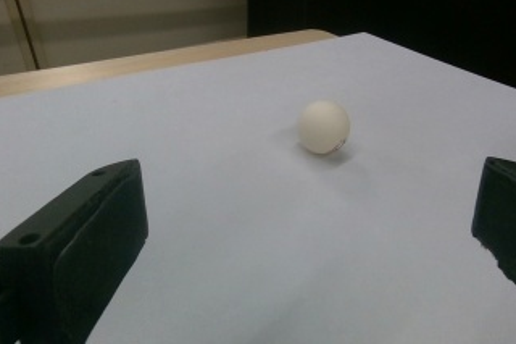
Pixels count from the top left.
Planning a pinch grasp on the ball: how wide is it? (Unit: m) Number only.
0.037
